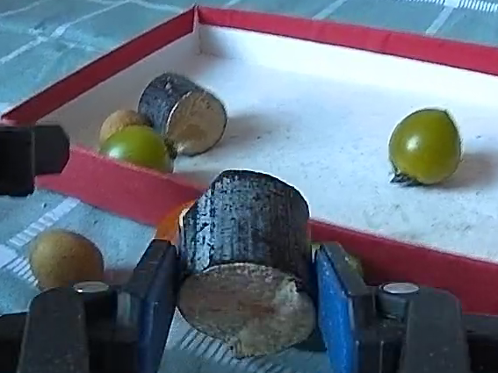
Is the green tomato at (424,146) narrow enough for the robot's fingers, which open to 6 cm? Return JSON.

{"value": true}

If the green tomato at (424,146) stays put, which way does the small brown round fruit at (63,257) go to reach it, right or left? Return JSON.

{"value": "right"}

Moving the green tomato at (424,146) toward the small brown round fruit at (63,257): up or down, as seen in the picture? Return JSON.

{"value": "down"}

